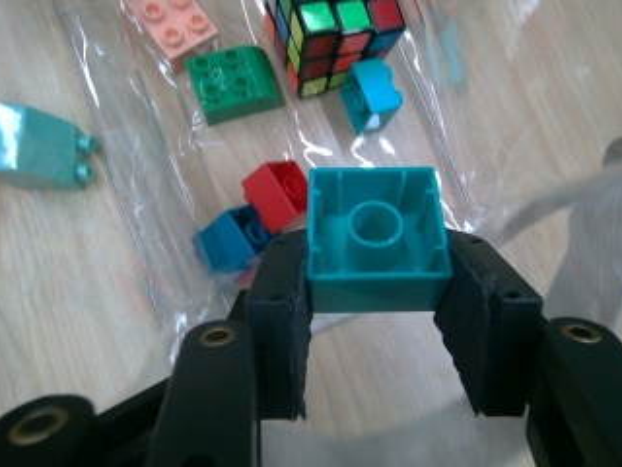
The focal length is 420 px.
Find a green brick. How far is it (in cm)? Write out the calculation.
Position in the image: (228, 82)
Opposite edges: (196, 93), (273, 71)
Size in pixels = sqrt((273 - 196)**2 + (93 - 71)**2) = 80 px
Physical size ~ 4.5 cm
Depth = focal length * physical size / size in pixels = 420 * 4.5 / 80 = 23.6 cm
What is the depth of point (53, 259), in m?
0.212
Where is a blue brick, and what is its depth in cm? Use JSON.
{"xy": [228, 240], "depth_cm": 20.8}
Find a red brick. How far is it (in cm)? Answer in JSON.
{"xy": [276, 193], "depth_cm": 21.2}
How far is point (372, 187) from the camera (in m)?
0.106
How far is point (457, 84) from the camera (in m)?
0.285
